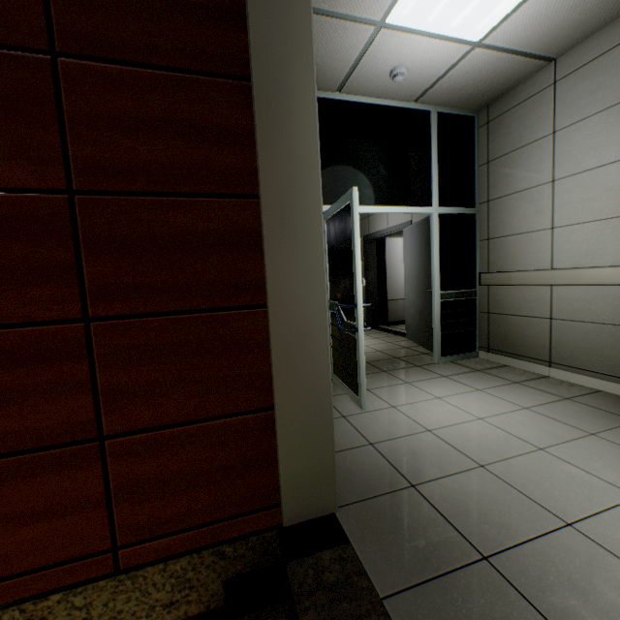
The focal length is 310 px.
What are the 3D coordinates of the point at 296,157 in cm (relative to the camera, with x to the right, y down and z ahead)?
(-6, -70, 143)

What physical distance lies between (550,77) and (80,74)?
4.20 m

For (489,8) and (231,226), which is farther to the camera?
(489,8)

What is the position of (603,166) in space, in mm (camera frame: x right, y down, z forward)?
(2692, -1321, 2848)

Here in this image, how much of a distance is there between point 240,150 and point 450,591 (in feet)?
6.51

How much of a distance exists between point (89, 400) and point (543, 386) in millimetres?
3837

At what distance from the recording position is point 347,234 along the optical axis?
289cm

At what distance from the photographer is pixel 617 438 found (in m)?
2.15

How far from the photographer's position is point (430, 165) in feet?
13.0

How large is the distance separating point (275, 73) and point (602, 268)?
3.31 meters

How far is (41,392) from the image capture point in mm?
1225

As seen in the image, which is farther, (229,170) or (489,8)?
(489,8)

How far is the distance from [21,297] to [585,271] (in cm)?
421

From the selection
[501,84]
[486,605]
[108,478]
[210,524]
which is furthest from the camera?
[501,84]

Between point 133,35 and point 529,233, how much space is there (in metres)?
3.98

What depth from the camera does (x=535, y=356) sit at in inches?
142

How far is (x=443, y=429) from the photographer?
2410 millimetres

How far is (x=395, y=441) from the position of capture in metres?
2.28

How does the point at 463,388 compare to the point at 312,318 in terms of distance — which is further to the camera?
the point at 463,388

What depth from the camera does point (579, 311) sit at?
123 inches

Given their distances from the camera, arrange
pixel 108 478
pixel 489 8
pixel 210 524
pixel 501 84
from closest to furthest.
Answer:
1. pixel 108 478
2. pixel 210 524
3. pixel 489 8
4. pixel 501 84

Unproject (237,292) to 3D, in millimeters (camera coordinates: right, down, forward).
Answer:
(-331, -82, 1421)

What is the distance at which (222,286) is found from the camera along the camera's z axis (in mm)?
1399
